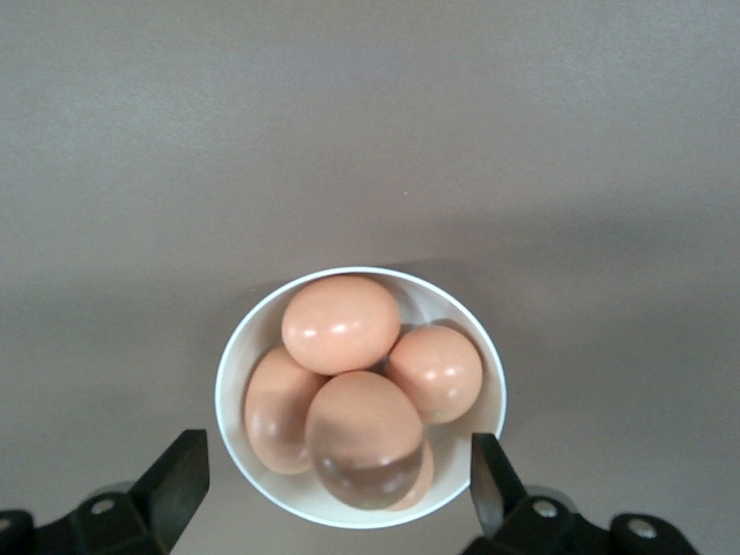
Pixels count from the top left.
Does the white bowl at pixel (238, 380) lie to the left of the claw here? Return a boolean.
true
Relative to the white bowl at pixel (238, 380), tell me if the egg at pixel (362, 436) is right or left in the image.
right
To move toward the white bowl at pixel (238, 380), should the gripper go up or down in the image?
up
